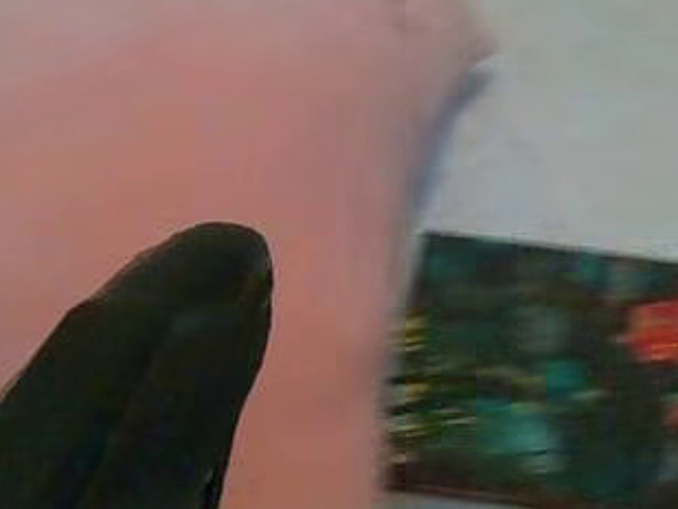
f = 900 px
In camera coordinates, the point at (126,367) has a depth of 2.9 inches.
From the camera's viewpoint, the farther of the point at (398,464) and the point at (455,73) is the point at (455,73).
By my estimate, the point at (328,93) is 12.5 inches from the camera.
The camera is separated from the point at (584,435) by 12.8 inches.
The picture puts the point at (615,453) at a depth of 12.5 inches.
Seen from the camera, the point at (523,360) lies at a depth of 14.1 inches.
